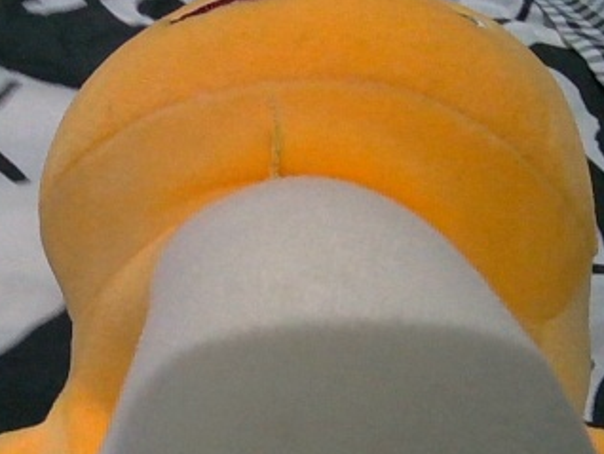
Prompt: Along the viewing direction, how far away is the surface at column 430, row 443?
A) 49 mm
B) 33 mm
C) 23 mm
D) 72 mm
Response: D

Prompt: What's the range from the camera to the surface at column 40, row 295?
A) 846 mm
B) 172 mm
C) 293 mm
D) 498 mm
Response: C

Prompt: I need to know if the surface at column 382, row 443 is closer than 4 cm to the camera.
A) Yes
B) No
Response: B

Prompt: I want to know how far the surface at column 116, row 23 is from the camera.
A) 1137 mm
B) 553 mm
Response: B

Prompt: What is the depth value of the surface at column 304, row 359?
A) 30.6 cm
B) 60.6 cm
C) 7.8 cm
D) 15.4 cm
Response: C

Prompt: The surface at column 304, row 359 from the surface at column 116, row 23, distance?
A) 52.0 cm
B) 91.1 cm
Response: A

